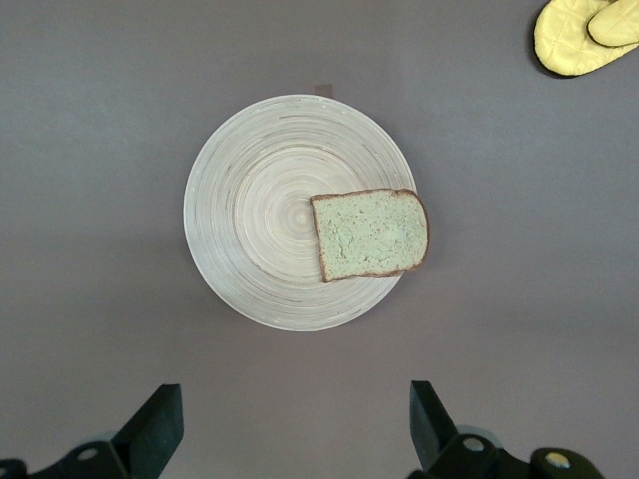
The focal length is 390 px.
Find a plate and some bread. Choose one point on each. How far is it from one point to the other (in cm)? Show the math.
Plate: pixel (290, 149), depth ≈ 50.2 cm
Bread: pixel (371, 232), depth ≈ 48.4 cm
Difference in the image plane ≈ 15.0 cm
Depth difference = 50.2 − 48.4 = 1.8 cm
Distance = √(difference in the image plane² + depth difference²) = √(15.0² + 1.8²) = 15.1 cm
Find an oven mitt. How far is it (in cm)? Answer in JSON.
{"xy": [566, 50], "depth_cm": 47.1}
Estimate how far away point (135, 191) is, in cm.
53.5
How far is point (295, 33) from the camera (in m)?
0.494
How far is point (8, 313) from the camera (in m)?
0.569
